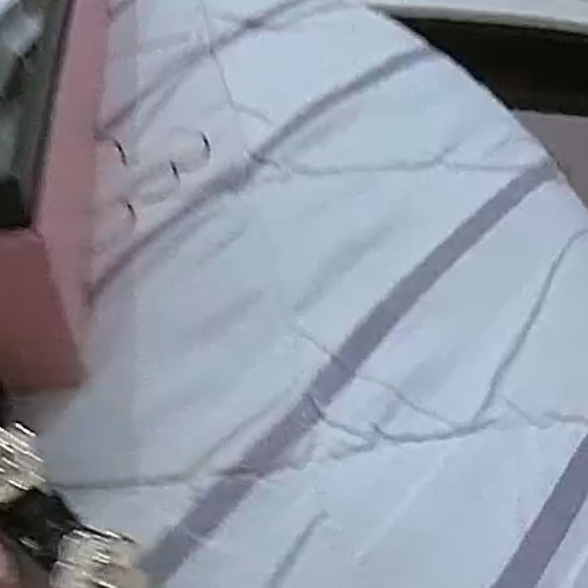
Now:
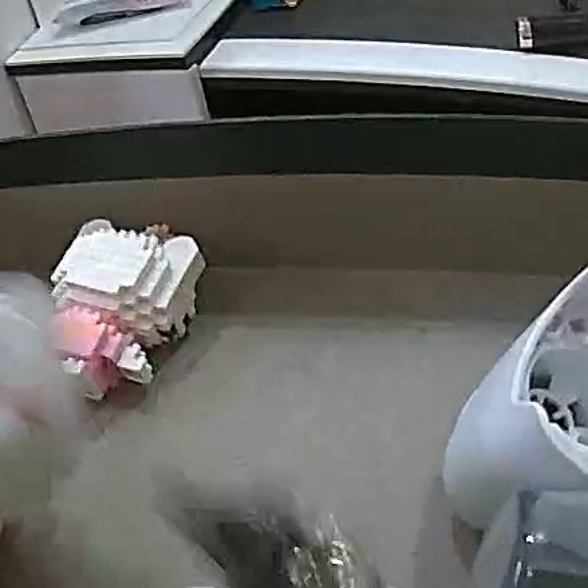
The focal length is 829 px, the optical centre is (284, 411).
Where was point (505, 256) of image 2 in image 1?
out of view
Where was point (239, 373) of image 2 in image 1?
out of view
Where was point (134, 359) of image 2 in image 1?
out of view
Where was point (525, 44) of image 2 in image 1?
out of view
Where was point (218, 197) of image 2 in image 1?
out of view
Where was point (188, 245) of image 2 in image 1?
out of view
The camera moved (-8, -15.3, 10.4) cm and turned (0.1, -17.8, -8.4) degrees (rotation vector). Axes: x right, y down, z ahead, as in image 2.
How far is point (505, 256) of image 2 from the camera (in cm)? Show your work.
Same point in image 1: out of view, so can't triangulate
Estimated depth: about 23.3 cm
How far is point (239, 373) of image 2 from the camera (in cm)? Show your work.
Same point in image 1: out of view, so can't triangulate
Estimated depth: about 23.4 cm
